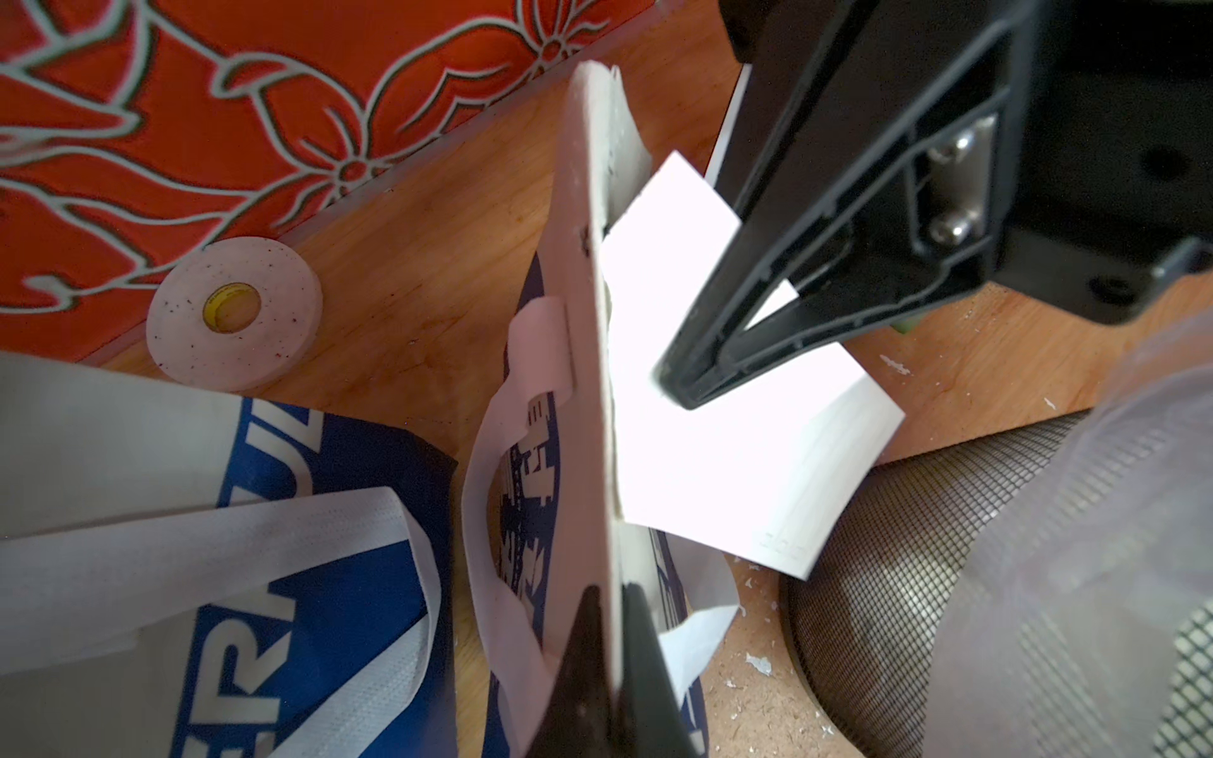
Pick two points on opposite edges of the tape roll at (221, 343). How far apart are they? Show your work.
True size ≈ 12.6 cm
Edge pixels: (153, 298), (317, 328)
Size in the image = √((317 - 153)² + (328 - 298)²) = 167 px
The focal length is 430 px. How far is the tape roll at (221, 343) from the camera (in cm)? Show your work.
Distance = focal length · true size / size in the image = 430 · 12.6 / 167 = 32.4 cm
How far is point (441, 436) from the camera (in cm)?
32.6
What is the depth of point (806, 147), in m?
0.078
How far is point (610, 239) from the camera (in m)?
0.087
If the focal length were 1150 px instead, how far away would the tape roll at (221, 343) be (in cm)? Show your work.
Distance = focal length · true size / size in the image = 1150 · 12.6 / 167 = 86.8 cm
